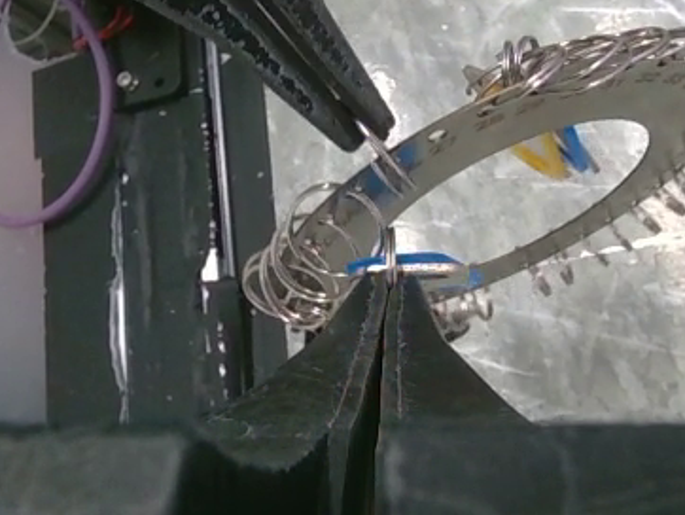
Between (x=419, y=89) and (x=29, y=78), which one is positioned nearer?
(x=419, y=89)

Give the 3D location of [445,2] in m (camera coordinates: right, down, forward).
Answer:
(0.061, -0.152, 0.430)

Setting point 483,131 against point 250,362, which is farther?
point 250,362

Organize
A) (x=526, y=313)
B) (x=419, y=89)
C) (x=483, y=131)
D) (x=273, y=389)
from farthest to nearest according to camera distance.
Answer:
(x=419, y=89) → (x=526, y=313) → (x=483, y=131) → (x=273, y=389)

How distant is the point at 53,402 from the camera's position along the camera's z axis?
46.7 centimetres

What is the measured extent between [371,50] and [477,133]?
0.302 m

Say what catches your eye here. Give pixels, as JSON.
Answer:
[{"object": "keyring", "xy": [449, 161]}]

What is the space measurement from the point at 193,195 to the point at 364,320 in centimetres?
36.2

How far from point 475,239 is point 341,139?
0.883ft

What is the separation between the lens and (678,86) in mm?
172

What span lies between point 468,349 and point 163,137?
23.3cm

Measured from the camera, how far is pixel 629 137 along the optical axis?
1.244 feet

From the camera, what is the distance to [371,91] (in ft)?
0.440

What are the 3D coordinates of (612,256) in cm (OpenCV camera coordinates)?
(13.9, 0.0, 37.4)

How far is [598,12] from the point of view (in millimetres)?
397

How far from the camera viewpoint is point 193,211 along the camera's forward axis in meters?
0.460

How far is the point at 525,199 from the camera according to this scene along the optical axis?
0.394m

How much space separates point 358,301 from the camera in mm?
126
